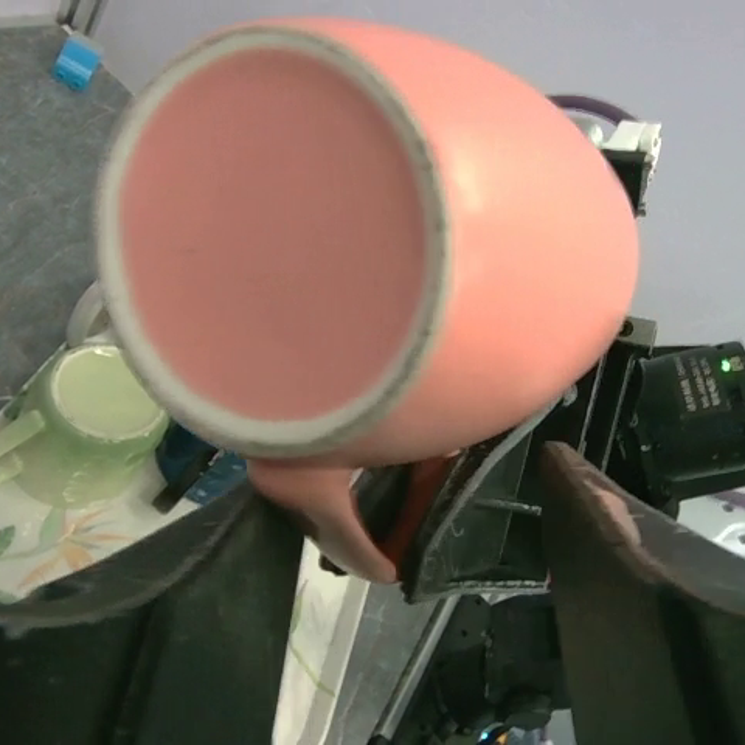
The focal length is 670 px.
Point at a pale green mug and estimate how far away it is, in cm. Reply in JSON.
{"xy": [79, 438], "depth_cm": 40.2}
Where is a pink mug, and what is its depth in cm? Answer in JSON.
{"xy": [368, 236], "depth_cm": 7.8}
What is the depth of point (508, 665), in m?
0.492
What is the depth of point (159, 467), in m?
0.511
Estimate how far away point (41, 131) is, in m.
0.625
